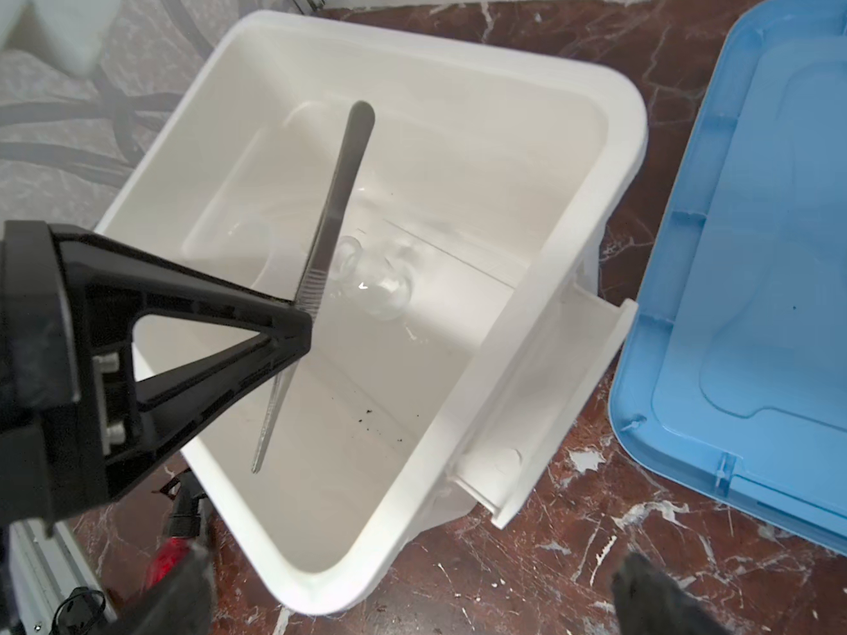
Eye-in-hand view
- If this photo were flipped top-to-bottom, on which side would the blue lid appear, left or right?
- Right.
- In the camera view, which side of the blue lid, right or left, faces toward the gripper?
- Left.
